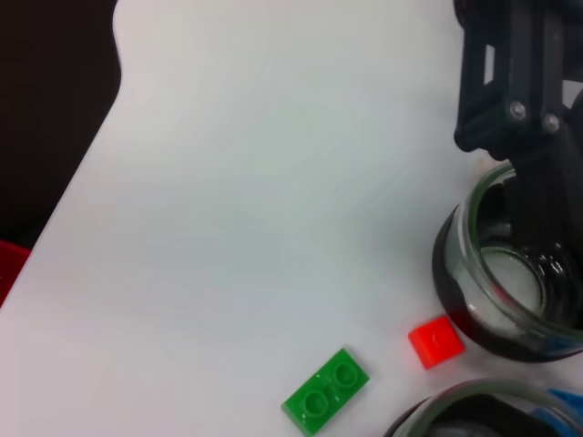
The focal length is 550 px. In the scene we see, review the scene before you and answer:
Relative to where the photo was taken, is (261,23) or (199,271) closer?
(199,271)

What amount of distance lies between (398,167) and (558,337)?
0.110 meters

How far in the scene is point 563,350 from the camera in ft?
0.692

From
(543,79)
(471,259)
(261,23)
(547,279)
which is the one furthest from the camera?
(261,23)

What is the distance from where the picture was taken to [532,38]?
15.2 centimetres

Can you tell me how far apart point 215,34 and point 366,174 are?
0.377 feet

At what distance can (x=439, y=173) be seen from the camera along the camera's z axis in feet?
0.899

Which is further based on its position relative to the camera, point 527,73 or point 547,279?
point 547,279

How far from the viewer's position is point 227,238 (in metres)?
0.244

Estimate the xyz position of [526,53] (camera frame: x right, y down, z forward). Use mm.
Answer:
(62, -45, 150)

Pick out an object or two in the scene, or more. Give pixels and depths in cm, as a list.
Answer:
- green block (325,390): 21.2 cm

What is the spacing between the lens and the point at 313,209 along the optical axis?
0.256 m

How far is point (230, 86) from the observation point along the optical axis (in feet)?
0.934

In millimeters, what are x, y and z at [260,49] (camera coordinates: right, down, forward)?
(-20, -93, 299)

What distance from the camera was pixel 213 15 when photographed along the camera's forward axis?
0.306 meters

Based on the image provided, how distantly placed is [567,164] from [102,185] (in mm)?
189

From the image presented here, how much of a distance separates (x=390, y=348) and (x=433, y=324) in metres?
0.020

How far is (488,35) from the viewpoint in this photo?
6.52 inches
